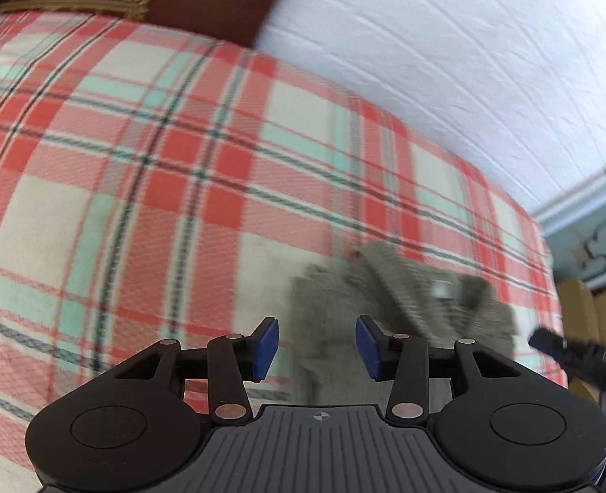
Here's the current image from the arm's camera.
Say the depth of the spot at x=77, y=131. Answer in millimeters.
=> about 193 mm
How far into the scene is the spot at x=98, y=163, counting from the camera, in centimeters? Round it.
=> about 20 cm
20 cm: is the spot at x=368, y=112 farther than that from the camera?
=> yes
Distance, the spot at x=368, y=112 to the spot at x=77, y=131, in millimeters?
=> about 359 mm
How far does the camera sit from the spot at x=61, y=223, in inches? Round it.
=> about 7 in
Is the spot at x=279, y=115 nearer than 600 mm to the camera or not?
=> yes
